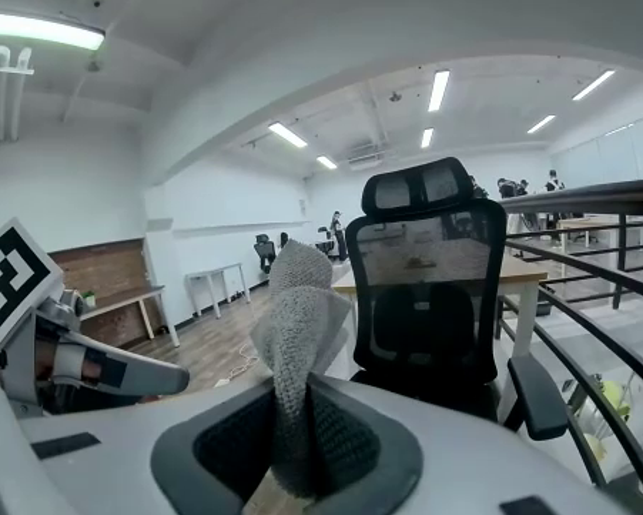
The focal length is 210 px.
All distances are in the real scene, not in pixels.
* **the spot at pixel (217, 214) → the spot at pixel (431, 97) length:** 4.20 m
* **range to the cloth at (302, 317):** 0.11 m
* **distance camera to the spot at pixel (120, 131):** 2.00 m
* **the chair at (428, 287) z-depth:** 0.64 m
